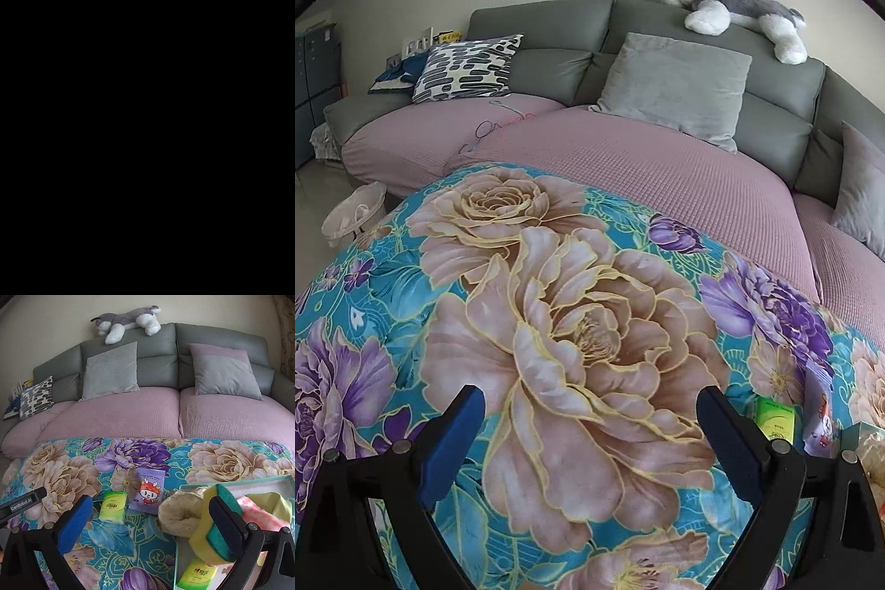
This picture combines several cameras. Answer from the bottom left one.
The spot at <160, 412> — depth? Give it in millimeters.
558 millimeters
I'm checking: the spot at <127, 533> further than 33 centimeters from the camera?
no
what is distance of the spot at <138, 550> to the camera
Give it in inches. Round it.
7 inches
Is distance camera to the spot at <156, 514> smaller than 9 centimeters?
no
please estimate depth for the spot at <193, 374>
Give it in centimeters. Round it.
79 centimeters
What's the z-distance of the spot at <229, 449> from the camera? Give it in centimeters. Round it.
33 centimeters
